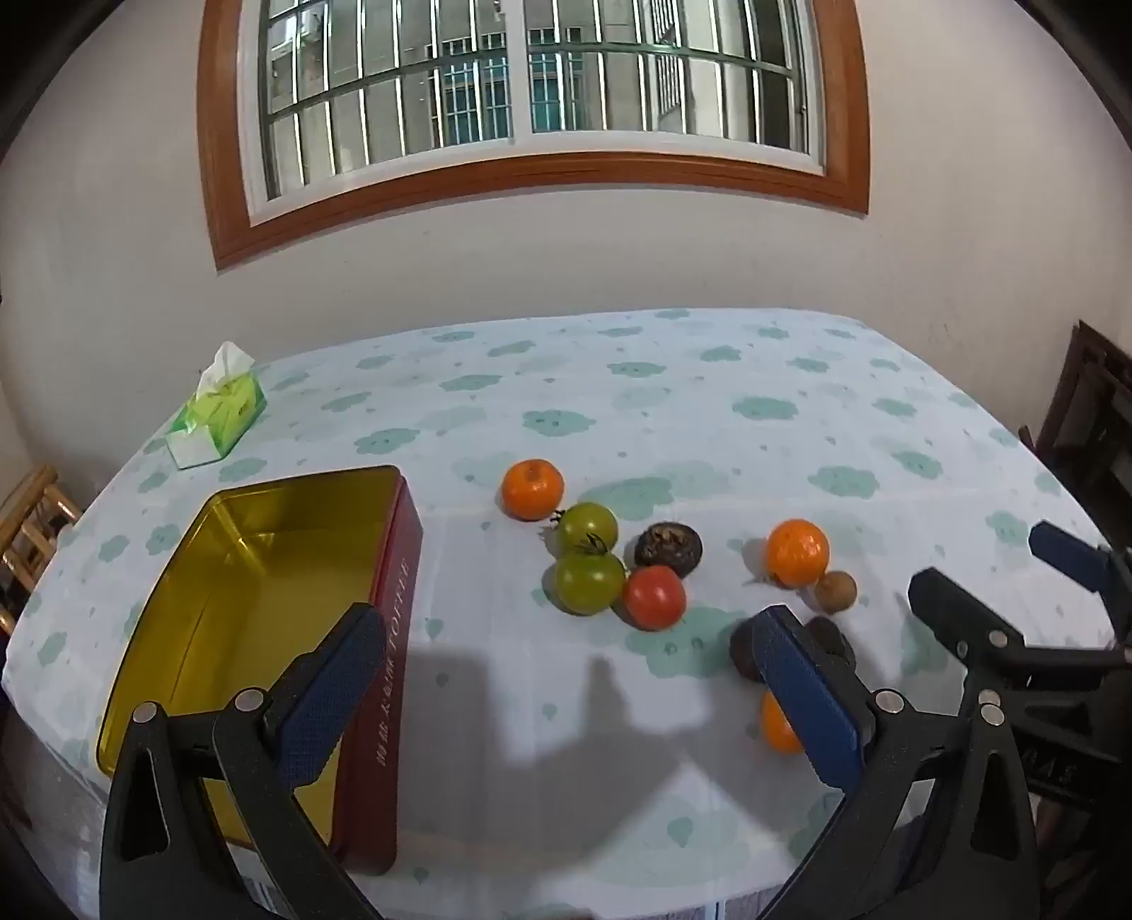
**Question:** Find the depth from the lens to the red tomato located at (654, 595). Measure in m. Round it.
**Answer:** Looks like 0.21 metres.

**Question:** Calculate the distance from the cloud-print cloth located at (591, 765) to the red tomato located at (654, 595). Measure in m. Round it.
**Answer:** The distance is about 0.09 metres.

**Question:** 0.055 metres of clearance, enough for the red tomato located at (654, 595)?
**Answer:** yes

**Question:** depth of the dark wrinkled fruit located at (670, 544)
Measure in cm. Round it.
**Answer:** 24 centimetres.

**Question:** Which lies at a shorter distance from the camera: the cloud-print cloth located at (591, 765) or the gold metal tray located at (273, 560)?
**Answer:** That would be the cloud-print cloth.

